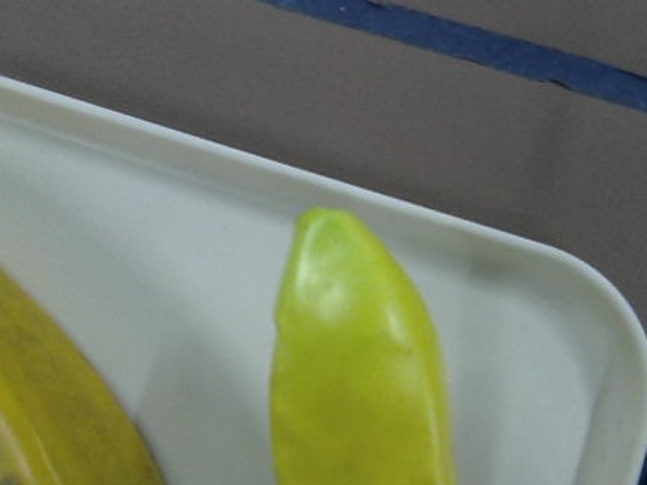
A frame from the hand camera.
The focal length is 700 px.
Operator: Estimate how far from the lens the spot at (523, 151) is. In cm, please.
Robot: 18.3 cm
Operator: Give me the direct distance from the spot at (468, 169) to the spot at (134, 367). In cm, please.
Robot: 10.3 cm
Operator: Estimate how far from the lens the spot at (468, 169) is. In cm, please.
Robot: 18.5 cm
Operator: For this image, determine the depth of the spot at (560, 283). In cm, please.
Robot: 17.1 cm
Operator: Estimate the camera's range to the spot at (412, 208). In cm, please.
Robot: 17.6 cm
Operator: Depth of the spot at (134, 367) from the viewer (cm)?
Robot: 18.7 cm
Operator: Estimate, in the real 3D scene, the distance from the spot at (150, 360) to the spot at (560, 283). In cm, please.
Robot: 10.8 cm
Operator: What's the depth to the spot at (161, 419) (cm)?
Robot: 18.4 cm
